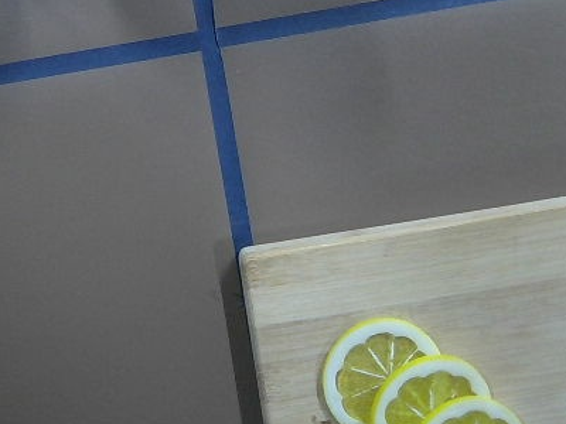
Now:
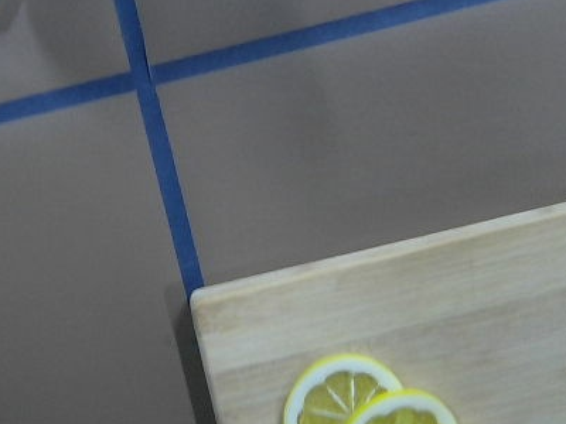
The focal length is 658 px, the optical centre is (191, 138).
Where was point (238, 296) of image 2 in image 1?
[288, 254]
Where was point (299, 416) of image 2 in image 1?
[338, 373]
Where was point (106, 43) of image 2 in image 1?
[177, 2]
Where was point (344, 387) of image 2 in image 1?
[384, 349]
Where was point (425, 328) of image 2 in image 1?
[465, 299]
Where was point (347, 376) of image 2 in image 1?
[387, 338]
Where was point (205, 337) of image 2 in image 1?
[253, 291]
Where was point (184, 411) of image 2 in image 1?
[225, 364]
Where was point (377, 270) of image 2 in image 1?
[423, 239]
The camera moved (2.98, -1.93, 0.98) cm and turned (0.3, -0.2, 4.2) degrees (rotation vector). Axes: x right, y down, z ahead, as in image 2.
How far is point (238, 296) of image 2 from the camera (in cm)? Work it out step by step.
Match in image 1: (288, 254)
Lens distortion: small
Without the rotation = (288, 254) rotated by (-0.3, 0.2, -4.2) degrees = (299, 250)
Disparity in x = 299 − 238 = 61 px
Pixels from centre = 299 − 191 = 108 px
Depth = (focal length × move right − pixels from centre × move ahead) ÷ disparity = (658 × 2.98 − 108 × 0.98) ÷ 61 = (1960.84 − 105.84) ÷ 61 = 1855 ÷ 61 = 30.4 cm
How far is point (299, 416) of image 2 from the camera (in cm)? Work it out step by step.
Match in image 1: (338, 373)
Lens distortion: small
Without the rotation = (338, 373) rotated by (-0.3, 0.2, -4.2) degrees = (358, 366)
Disparity in x = 358 − 299 = 59 px
Pixels from centre = 358 − 191 = 167 px
Depth = (focal length × move right − pixels from centre × move ahead) ÷ disparity = (658 × 2.98 − 167 × 0.98) ÷ 59 = (1960.84 − 163.66) ÷ 59 = 1797.18 ÷ 59 = 30.5 cm
